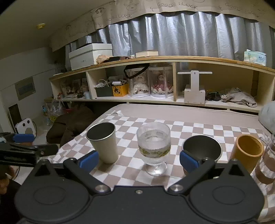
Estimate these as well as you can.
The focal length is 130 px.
Which one's further back, the spot at pixel (x=44, y=61) or the spot at pixel (x=70, y=67)? the spot at pixel (x=44, y=61)
Is the gap between the camera and the spot at pixel (x=39, y=52) smaller than 80 cm? no
In this image, which is closer: the spot at pixel (x=168, y=167) or the spot at pixel (x=150, y=43)? the spot at pixel (x=168, y=167)
Which object has the greater depth, the spot at pixel (x=231, y=97) or the spot at pixel (x=146, y=22)? the spot at pixel (x=146, y=22)
Based on this photo, what's the distance between the spot at pixel (x=70, y=67) and the spot at pixel (x=150, y=43)? 79.7 cm
